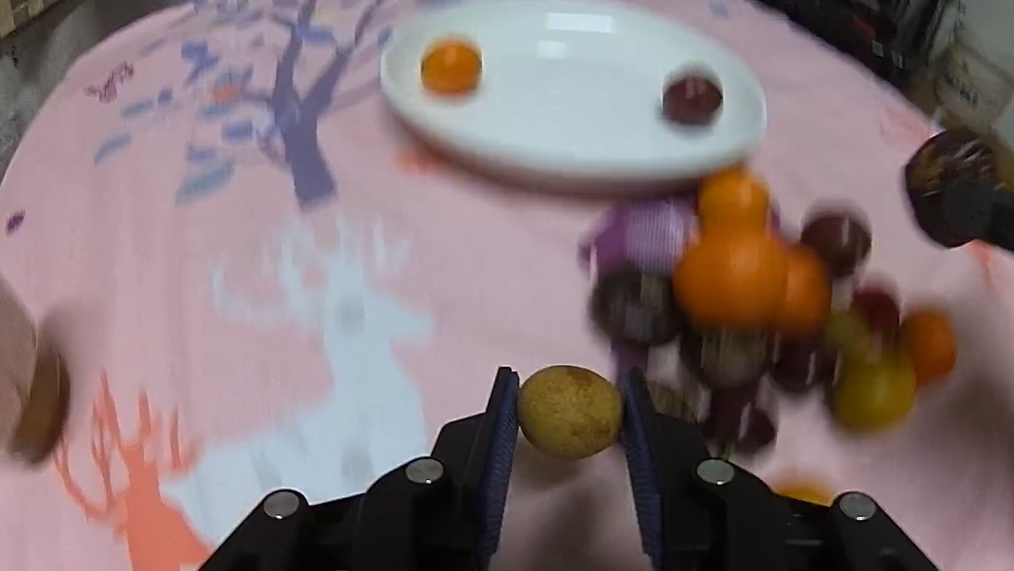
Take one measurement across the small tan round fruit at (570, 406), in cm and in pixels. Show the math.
Actual span ≈ 2.3 cm
Edges: (570, 365), (570, 459)
Span in pixels = 459 − 365 = 94 px
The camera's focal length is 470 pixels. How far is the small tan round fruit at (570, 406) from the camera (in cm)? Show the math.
Distance = focal length × actual span / span in pixels = 470 × 2.3 / 94 = 11.5 cm
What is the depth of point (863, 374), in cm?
16.1
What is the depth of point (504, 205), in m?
0.232
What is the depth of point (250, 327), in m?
0.170
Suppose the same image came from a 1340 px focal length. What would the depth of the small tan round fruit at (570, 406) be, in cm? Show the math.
Distance = focal length × actual span / span in pixels = 1340 × 2.3 / 94 = 32.8 cm
